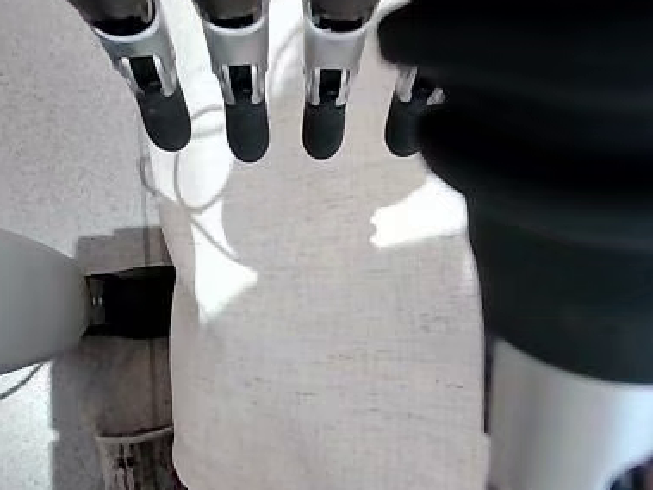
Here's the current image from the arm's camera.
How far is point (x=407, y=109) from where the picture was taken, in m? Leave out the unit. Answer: 0.173
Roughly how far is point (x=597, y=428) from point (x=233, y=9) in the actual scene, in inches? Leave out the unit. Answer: 4.7
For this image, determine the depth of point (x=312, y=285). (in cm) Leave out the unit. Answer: 28.7
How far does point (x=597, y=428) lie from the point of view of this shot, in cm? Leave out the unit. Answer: 7.6
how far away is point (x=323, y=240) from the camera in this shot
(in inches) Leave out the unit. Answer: 11.5
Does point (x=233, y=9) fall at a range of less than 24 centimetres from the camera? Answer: yes
